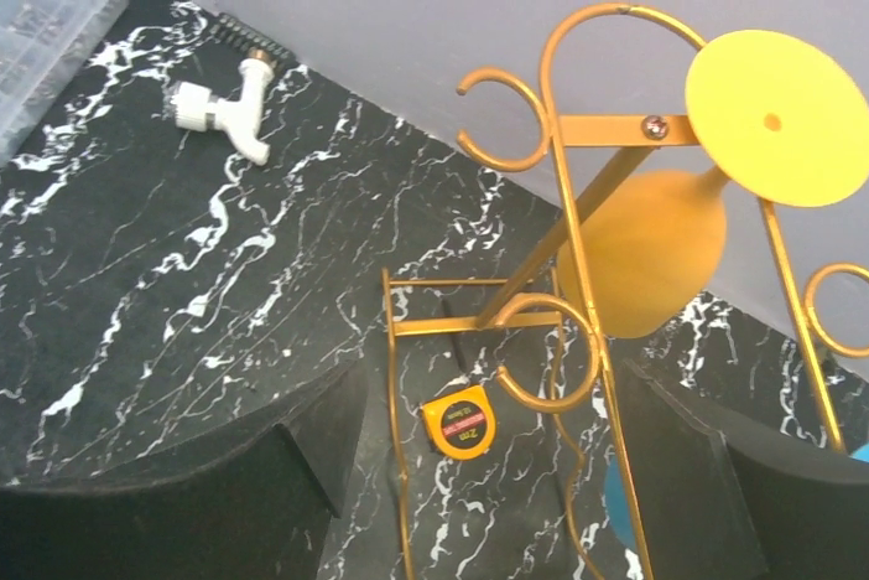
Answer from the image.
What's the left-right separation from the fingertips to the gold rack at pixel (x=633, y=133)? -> 2.2 in to the right
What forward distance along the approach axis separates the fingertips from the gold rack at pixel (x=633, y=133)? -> 3.2 in
